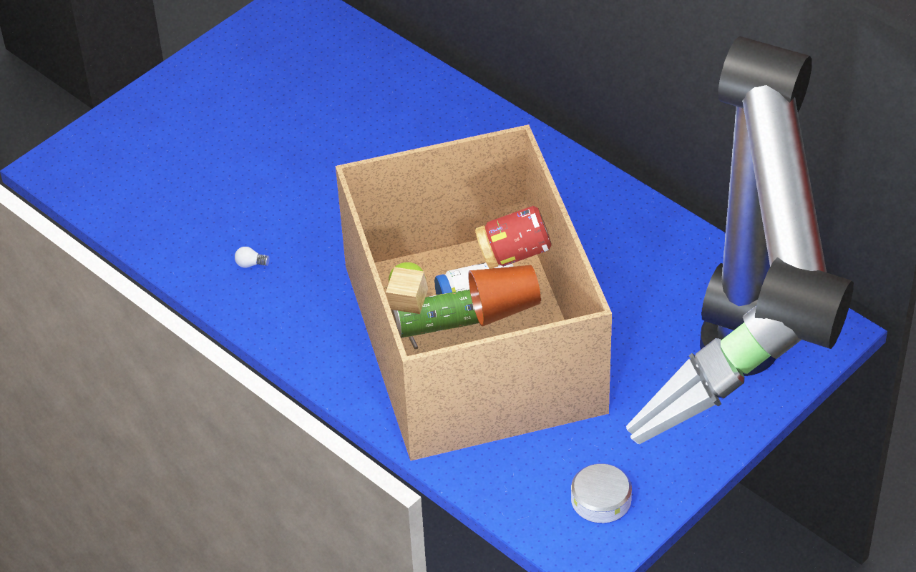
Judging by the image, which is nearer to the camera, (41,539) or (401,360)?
(401,360)

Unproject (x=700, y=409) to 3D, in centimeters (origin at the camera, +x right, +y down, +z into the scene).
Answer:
(30.5, 15.5, 274.2)

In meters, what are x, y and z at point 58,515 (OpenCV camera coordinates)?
(-0.601, 0.346, 3.278)

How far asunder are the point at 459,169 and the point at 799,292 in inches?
30.64

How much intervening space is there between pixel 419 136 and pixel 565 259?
1.619 ft

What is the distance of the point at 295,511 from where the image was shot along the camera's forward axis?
2.60 meters

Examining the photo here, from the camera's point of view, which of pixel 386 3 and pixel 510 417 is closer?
pixel 510 417

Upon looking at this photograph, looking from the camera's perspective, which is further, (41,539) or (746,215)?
(41,539)

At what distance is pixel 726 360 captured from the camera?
8.963ft

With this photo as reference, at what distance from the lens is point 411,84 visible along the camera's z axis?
3.68 metres

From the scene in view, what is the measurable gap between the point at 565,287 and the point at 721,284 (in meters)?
0.24

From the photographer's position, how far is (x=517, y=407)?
122.74 inches

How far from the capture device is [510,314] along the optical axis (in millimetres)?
3167

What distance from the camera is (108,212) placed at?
349.9cm

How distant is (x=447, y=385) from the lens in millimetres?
3039

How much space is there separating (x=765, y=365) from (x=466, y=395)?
1.535ft

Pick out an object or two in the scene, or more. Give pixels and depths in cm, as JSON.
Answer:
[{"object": "can", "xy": [601, 492], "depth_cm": 304.6}, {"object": "jar", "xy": [513, 237], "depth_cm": 312.7}]

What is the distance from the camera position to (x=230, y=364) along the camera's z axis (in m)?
2.52
